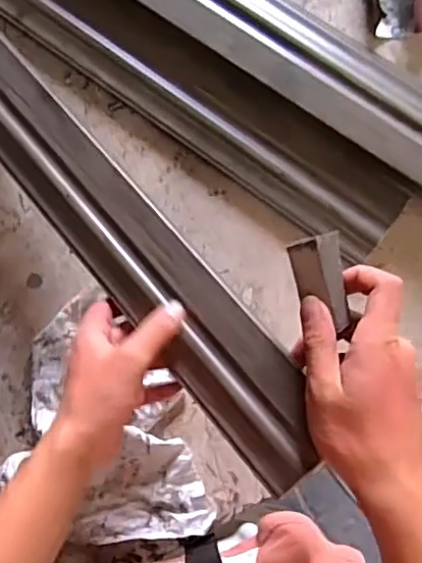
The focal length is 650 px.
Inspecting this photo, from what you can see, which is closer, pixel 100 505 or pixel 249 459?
pixel 249 459

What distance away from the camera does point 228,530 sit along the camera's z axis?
0.594 m

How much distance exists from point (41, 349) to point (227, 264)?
0.193 meters

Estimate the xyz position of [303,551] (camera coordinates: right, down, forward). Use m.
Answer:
(0.073, 0.213, 0.495)

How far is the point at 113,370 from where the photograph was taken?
429 millimetres

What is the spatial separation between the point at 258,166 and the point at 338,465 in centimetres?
32.2

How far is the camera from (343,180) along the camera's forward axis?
0.607m

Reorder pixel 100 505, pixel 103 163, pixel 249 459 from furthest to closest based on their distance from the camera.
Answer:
pixel 100 505, pixel 103 163, pixel 249 459

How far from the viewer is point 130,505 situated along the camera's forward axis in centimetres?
59.3

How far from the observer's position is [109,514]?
59.2 centimetres

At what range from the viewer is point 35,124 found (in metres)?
0.556

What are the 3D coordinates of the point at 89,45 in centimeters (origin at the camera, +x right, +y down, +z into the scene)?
(-11.6, -22.1, 65.1)

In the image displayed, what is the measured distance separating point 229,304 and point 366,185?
0.689 ft

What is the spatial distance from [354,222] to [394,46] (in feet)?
0.578

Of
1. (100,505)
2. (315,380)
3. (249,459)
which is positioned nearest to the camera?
(315,380)

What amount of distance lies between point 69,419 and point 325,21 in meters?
0.451

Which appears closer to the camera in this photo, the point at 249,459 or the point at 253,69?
the point at 249,459

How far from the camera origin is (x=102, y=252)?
516 millimetres

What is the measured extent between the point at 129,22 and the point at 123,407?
389mm

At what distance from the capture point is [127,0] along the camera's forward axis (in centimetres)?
64.5

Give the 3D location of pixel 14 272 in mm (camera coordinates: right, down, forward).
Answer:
(-191, -7, 637)

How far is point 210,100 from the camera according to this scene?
632mm

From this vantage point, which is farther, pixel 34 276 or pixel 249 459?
pixel 34 276
